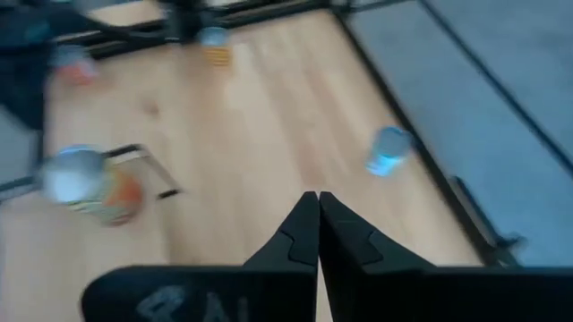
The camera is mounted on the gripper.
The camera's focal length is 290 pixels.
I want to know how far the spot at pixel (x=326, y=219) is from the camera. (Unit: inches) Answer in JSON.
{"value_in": 3.3}
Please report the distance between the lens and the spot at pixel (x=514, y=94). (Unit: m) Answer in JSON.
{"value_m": 1.755}
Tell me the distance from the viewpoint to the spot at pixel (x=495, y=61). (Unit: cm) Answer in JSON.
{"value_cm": 187.0}
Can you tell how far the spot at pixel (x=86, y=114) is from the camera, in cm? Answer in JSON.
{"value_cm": 63.3}
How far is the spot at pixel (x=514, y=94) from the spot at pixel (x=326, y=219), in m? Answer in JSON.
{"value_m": 2.217}
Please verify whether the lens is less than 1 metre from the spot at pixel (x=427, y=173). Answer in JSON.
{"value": true}
